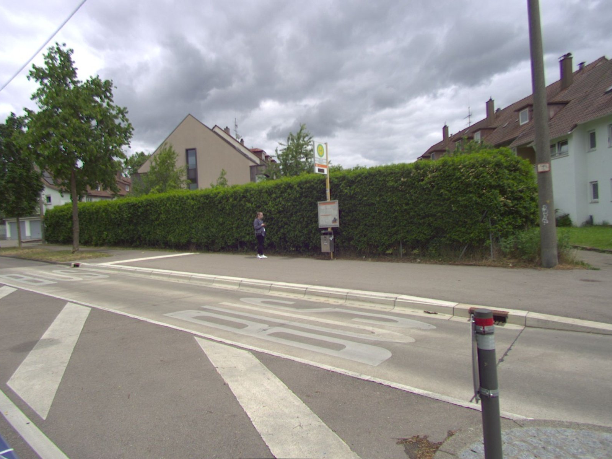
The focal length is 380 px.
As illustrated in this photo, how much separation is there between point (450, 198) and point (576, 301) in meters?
5.01

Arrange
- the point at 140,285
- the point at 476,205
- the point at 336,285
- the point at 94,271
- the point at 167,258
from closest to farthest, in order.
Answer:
the point at 336,285 < the point at 140,285 < the point at 476,205 < the point at 94,271 < the point at 167,258

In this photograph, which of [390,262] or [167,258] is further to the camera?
[167,258]

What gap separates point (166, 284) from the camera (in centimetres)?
1012

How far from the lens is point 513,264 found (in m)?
10.3

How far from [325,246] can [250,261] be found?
8.96 feet

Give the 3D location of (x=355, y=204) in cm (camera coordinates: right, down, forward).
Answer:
(164, -82, 1292)

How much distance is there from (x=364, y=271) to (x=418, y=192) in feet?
10.4

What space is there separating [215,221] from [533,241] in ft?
39.8

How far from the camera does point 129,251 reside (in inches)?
803

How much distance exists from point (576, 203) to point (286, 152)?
17.8 metres

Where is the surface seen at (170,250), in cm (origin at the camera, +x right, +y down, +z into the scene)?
(-717, 107, 1961)

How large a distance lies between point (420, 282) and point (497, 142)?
28.6m

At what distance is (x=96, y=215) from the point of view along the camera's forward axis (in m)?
24.1

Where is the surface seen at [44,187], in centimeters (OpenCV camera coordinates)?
(-1749, -270, 2425)

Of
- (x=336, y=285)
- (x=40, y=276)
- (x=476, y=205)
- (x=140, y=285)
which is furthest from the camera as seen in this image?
(x=40, y=276)

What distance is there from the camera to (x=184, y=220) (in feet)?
60.6

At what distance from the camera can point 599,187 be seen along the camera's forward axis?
2195cm

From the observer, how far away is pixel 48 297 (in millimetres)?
7905

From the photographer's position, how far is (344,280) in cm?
901

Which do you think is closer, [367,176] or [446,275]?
[446,275]

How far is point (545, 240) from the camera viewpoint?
9.66 m

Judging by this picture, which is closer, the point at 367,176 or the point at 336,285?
the point at 336,285
